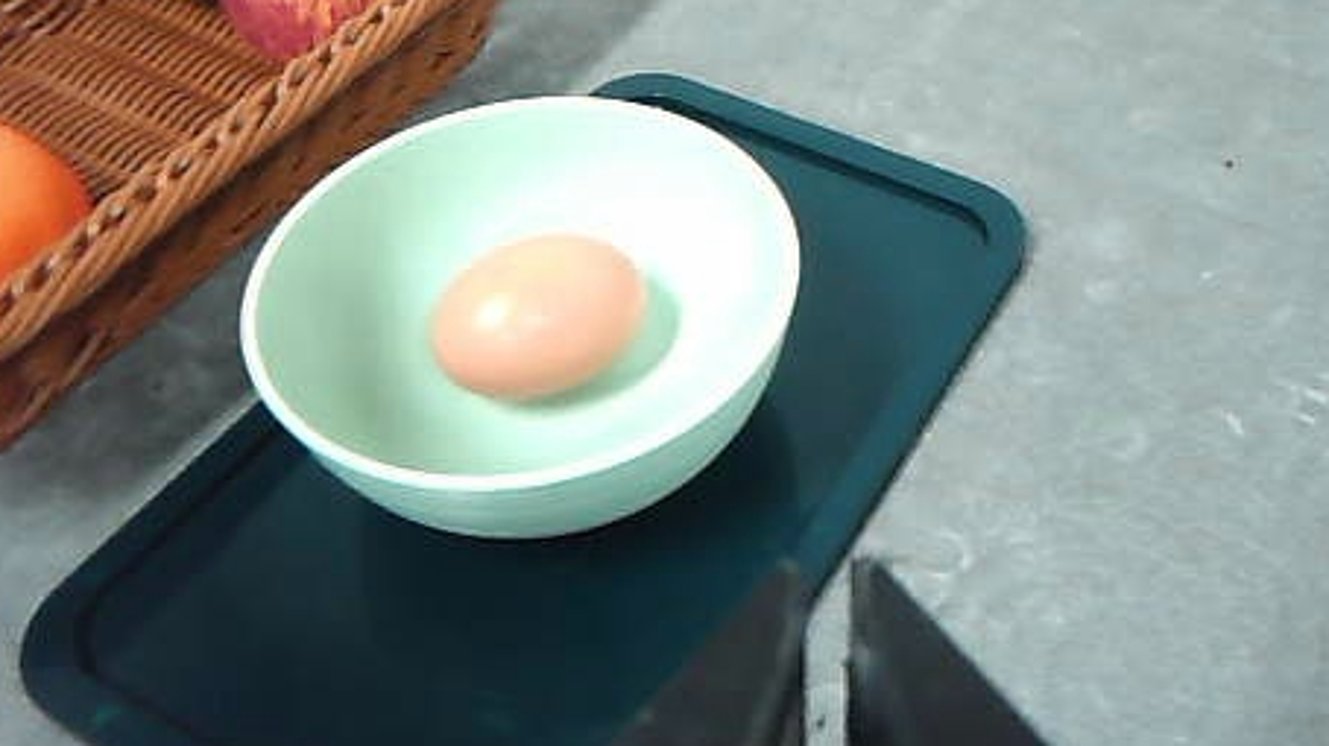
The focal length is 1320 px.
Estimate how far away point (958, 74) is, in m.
0.48
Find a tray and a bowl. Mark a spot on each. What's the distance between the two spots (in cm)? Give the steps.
Tray: at (352, 686), depth: about 31.5 cm
Bowl: at (346, 279), depth: about 34.9 cm
Gap in the image plane: about 9.8 cm
Depth gap = 34.9 - 31.5 = 3.4 cm
Straight-line distance = sqrt(gap in the image plane^2 + depth gap^2) = sqrt(9.8^2 + 3.4^2) = 10.4 cm
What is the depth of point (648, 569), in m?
0.34
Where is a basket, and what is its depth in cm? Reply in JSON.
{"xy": [16, 7], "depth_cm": 46.8}
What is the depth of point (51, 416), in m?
0.37
